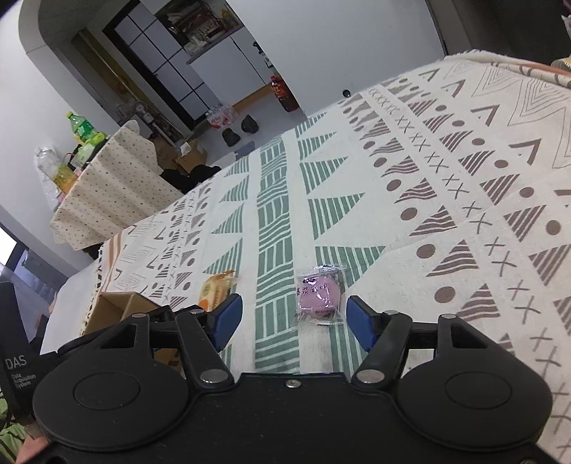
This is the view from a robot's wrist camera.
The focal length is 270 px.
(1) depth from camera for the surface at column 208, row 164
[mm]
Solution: Roughly 2006 mm
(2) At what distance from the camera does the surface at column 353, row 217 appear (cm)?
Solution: Roughly 29.0 cm
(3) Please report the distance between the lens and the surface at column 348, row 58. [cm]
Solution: Roughly 114.8 cm
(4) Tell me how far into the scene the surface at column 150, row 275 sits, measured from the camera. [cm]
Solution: Roughly 50.3 cm
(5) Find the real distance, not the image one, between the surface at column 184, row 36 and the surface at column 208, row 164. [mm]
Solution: Roughly 1712 mm
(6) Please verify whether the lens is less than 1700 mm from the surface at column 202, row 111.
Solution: No
